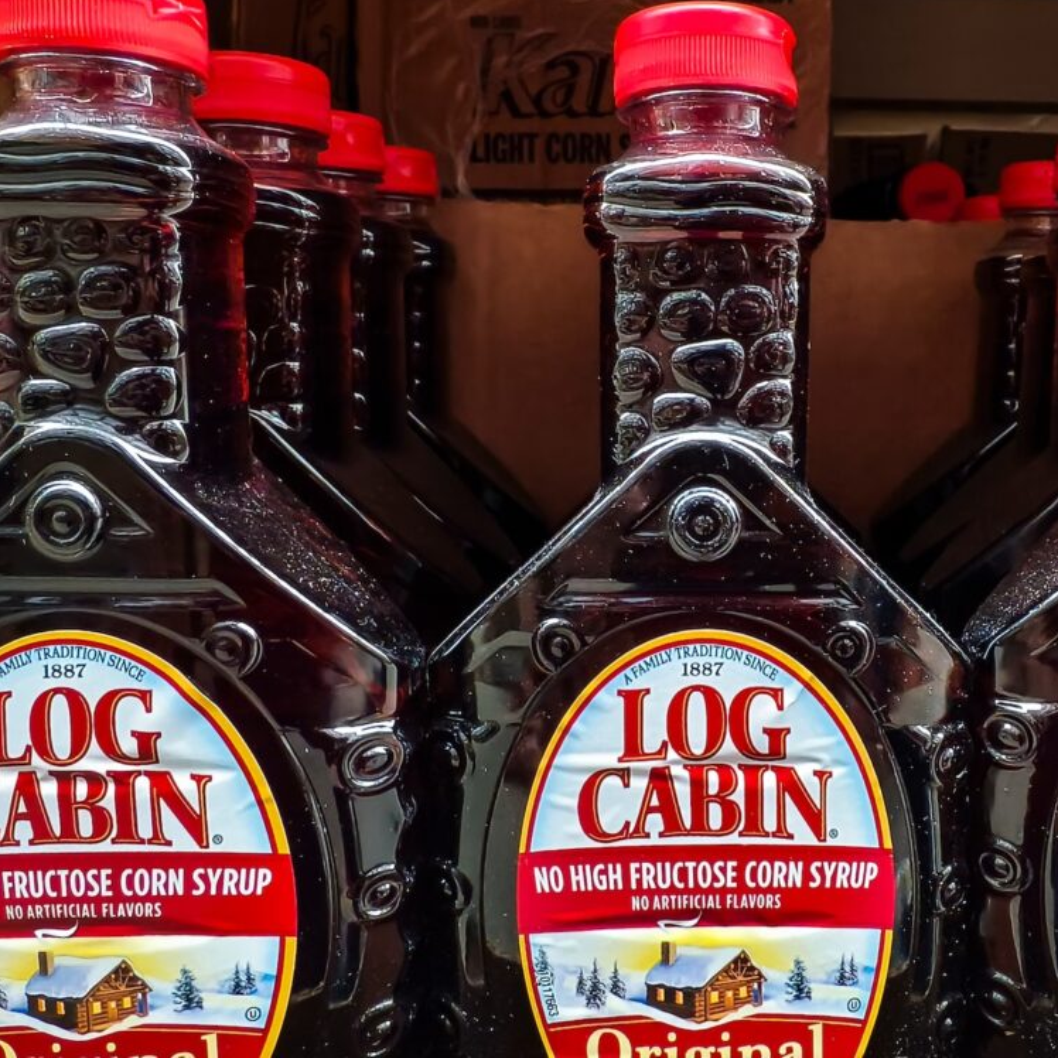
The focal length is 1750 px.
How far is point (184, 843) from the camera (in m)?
0.351
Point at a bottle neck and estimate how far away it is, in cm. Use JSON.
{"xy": [706, 276], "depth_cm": 36.7}
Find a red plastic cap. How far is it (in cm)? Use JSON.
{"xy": [705, 50], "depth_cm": 35.5}
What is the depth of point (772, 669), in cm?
36.2
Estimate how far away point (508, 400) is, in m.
0.523
